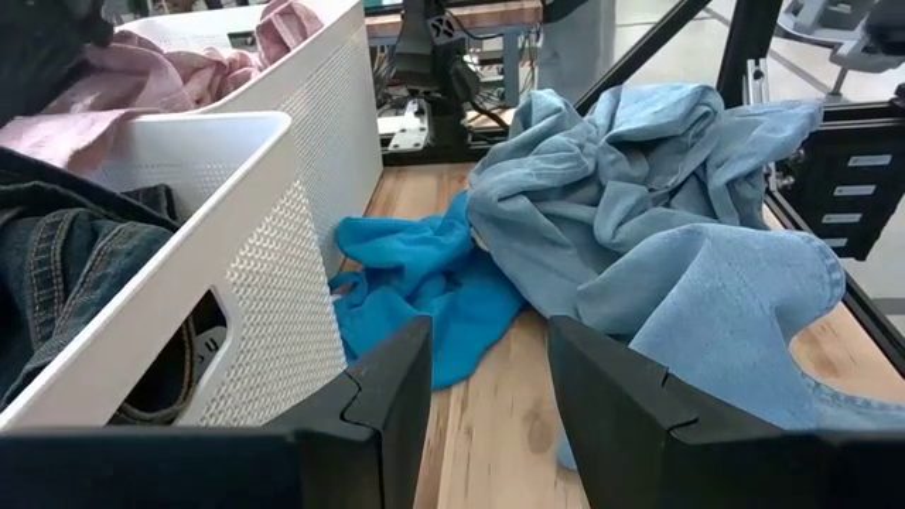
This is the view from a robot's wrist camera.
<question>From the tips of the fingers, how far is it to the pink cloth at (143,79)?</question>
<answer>approx. 30.4 centimeters</answer>
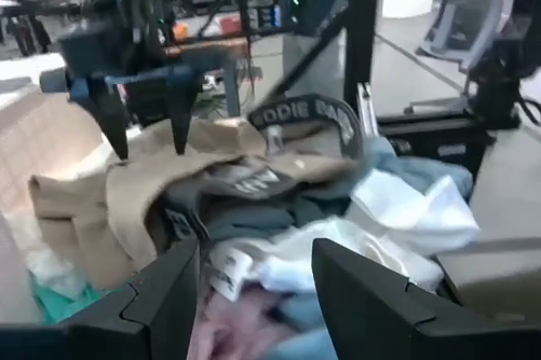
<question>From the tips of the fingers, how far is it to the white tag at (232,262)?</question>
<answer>approx. 15.7 centimeters</answer>
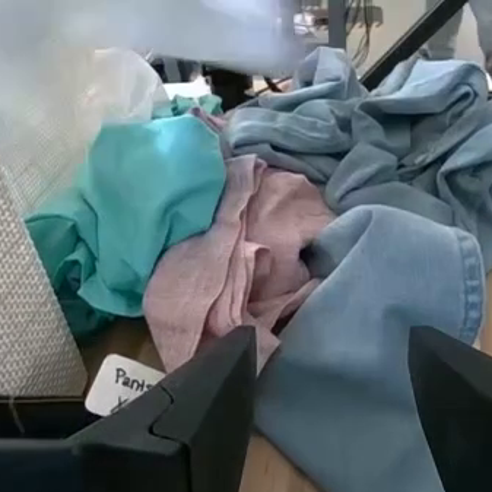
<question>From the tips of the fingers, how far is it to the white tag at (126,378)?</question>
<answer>approx. 20.4 centimeters</answer>
